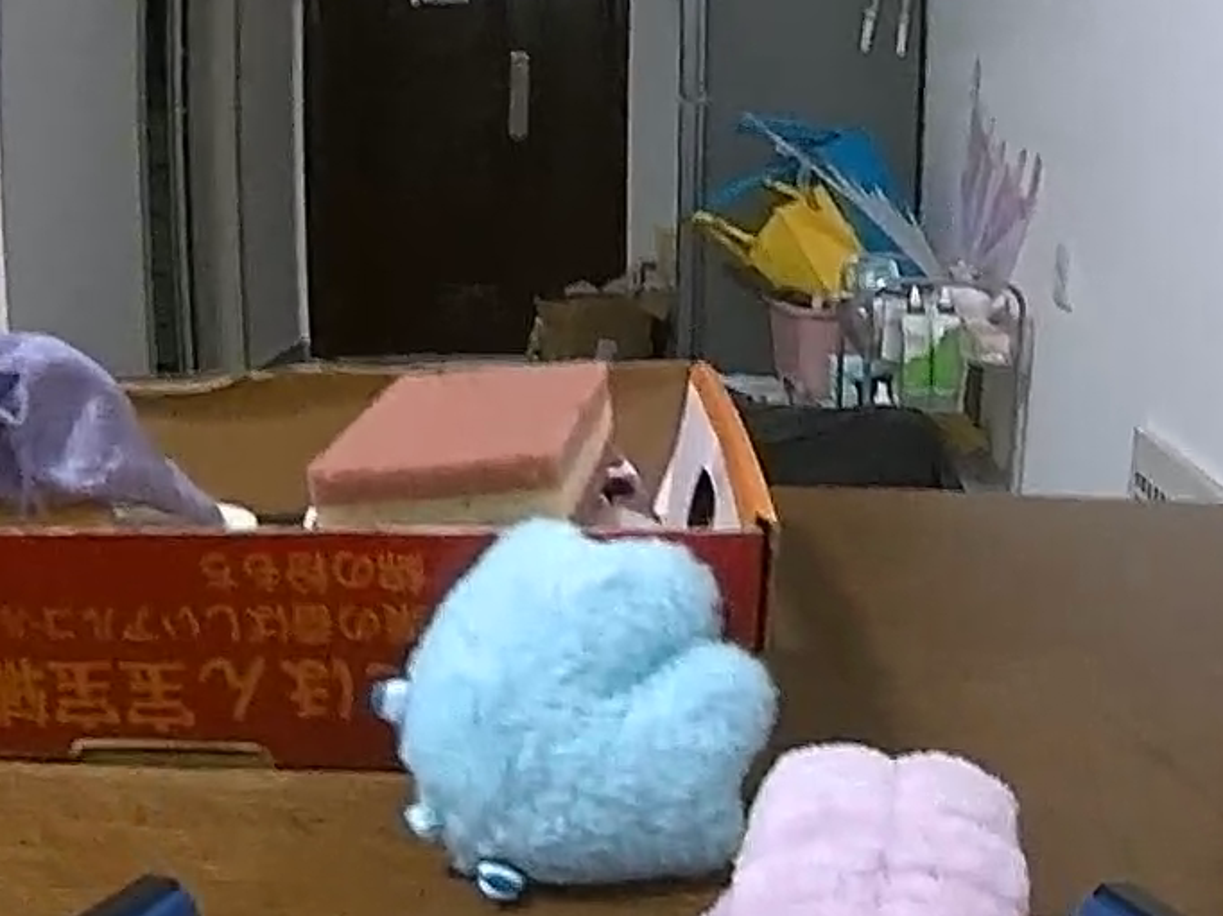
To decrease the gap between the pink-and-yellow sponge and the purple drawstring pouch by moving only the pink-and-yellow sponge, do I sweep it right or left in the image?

left

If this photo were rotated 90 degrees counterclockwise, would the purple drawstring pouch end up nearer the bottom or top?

bottom

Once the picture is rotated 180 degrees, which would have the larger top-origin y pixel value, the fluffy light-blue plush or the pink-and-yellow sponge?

the pink-and-yellow sponge

